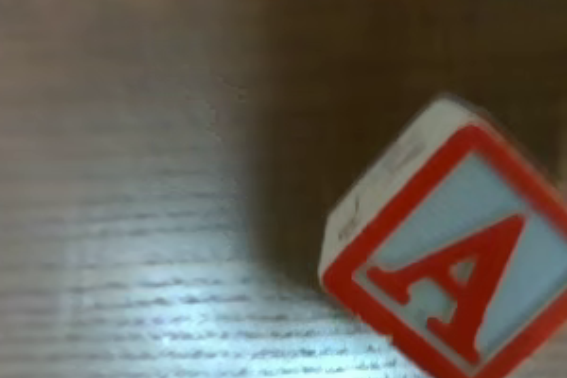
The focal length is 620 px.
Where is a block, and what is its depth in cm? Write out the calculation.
Location: (465, 261)
Endpoints: (379, 332), (538, 173)
Size in the image = √((538 - 379)² + (332 - 173)²) = 225 px
Actual size ≈ 3.0 cm
Distance from the camera = focal length × actual size / size in the image = 620 × 3.0 / 225 = 8.3 cm
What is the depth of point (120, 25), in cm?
9.9
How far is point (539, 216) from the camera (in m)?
0.079
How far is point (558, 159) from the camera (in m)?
0.108
